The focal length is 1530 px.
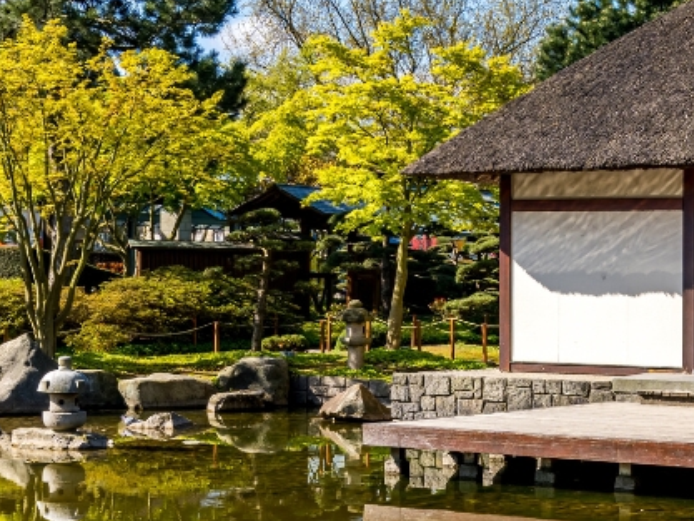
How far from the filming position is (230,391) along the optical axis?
21.6m

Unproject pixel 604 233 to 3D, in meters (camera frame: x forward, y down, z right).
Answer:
(16.20, -0.29, 2.75)

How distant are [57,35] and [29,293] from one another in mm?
4102

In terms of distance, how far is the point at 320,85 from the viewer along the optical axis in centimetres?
2587

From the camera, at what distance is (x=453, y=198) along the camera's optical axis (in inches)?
973

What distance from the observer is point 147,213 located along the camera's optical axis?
39717 millimetres

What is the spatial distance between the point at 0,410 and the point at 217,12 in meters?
16.2

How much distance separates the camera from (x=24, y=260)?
84.2 feet

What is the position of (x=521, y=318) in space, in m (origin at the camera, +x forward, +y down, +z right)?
(16.70, 0.63, 1.91)

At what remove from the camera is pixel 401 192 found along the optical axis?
24.9 m

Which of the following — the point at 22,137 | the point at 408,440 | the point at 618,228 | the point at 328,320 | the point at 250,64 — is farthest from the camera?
the point at 250,64

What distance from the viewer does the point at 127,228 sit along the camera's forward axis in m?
34.4

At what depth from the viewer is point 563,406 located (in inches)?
596

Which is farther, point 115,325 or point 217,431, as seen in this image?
point 115,325

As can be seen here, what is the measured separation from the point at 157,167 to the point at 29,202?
80.4 inches

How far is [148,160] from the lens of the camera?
81.4 ft

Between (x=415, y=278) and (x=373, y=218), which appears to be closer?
(x=373, y=218)

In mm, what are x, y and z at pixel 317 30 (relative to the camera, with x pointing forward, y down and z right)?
(44529, -6509, -801)

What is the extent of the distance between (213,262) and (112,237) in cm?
211

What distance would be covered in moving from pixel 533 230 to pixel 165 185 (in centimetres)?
1495

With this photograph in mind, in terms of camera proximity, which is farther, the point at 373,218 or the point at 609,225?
the point at 373,218

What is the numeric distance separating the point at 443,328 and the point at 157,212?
39.3 feet

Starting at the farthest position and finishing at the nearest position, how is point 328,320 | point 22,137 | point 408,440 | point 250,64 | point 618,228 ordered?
point 250,64 → point 328,320 → point 22,137 → point 618,228 → point 408,440
